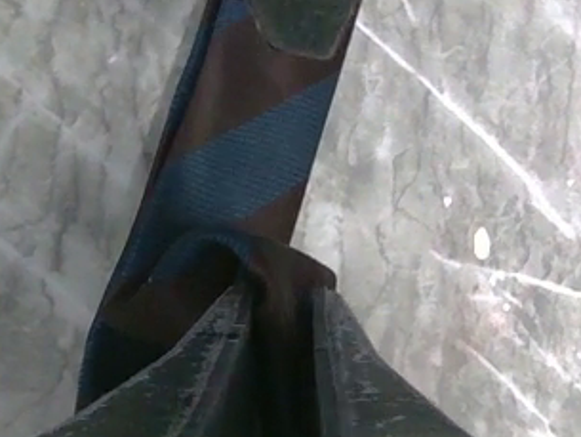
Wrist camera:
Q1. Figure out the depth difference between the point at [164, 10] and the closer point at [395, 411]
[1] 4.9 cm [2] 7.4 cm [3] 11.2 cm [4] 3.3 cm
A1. [3]

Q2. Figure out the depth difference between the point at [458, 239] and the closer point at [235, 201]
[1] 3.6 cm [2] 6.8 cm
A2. [1]

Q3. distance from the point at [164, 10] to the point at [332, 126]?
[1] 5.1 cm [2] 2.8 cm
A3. [1]

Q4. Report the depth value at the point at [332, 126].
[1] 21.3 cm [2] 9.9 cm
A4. [1]

